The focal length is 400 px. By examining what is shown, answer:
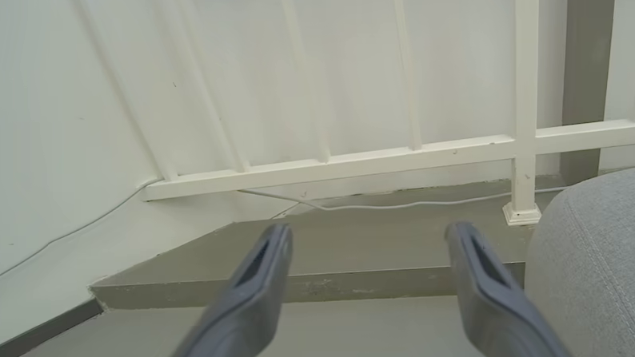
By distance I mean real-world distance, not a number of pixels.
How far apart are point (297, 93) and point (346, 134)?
0.525 feet

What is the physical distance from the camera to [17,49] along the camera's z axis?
30.70 inches

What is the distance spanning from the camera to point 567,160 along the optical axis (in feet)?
2.747

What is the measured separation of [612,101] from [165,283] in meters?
1.058

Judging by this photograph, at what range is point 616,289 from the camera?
0.273 metres

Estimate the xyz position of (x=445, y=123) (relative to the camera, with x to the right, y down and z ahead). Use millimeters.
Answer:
(316, -135, 942)

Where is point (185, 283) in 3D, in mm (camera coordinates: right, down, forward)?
(-289, 233, 875)

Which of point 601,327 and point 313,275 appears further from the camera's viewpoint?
point 313,275

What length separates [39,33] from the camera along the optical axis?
79.2cm

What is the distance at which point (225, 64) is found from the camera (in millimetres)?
982

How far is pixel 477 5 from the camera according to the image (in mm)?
816

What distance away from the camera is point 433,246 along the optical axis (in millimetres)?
760

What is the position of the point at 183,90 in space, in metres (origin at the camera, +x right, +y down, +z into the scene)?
(-0.307, -0.202, 0.948)

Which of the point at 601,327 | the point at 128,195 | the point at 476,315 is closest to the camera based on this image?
the point at 476,315

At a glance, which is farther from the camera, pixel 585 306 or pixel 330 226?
pixel 330 226

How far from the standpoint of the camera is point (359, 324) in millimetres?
712

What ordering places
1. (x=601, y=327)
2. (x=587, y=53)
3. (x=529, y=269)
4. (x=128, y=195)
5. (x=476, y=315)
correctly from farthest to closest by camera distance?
(x=128, y=195) > (x=587, y=53) > (x=529, y=269) > (x=601, y=327) > (x=476, y=315)

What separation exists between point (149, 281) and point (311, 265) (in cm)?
38.9

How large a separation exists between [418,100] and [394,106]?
0.060 m

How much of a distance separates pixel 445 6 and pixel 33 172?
0.923 m

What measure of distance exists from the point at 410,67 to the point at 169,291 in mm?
707

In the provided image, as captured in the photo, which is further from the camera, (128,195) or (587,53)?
(128,195)

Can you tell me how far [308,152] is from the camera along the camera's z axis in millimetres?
1067
